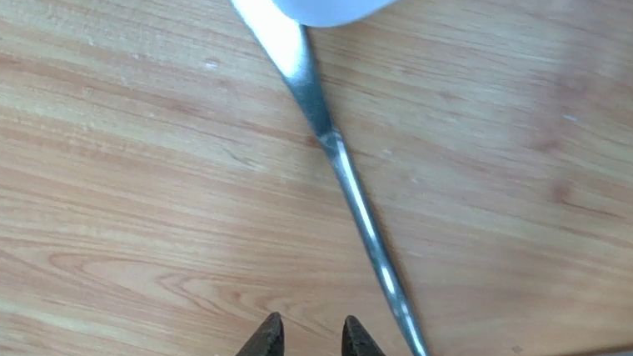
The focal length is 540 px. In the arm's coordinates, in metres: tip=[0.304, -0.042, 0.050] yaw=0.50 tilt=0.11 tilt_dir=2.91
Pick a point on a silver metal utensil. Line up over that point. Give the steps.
Silver metal utensil: pixel (279, 32)
Going straight down, the gripper lands at: (324, 217)
Offset right in the image ≈ -0.012 m
Offset up in the image ≈ 0.063 m
Image right, in the arm's axes = (cos(yaw), sin(yaw)) = (cos(0.50), sin(0.50)) = (0.878, 0.479)
Image up, in the arm's axes = (-sin(yaw), cos(yaw)) = (-0.479, 0.878)
Move = offset right × image right + offset up × image up = -0.012 × (0.878, 0.479) + 0.063 × (-0.479, 0.878) = (-0.041, 0.050) m
New position = tip + move = (0.304, -0.042) + (-0.041, 0.050) = (0.263, 0.008) m
Length of the move = √((-0.041)² + 0.050²) = 0.065 m
Lined up before the move (within 0.02 m)? 0.065 ≥ 0.02, so no
